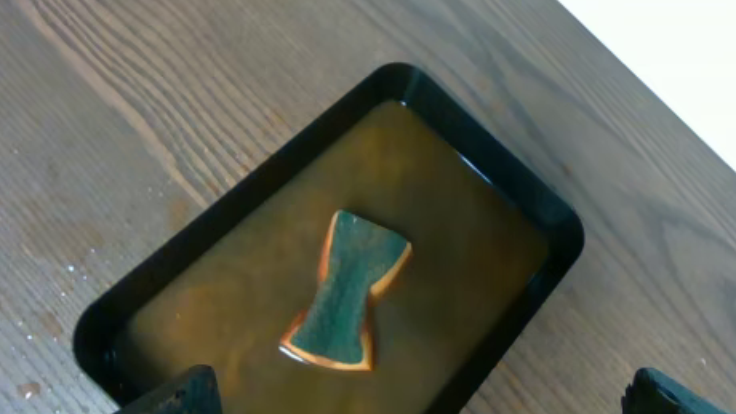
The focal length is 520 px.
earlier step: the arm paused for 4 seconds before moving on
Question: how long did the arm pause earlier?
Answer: 4 seconds

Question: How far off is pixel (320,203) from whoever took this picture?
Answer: Approximately 361mm

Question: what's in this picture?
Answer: a green sponge with orange edges sits in a black tray of brownish liquid on a wooden surface.

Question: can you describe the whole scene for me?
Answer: a black rectangular tray with rounded corners lies at an angle on a wood-grain surface, holding brownish liquid and a bow-tie shaped sponge that's green with orange edges. there are a few droplets and wet spots on the wood, and the top right corner is bright white. dark gripper tips poke in along the bottom edge.

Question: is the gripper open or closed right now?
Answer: open

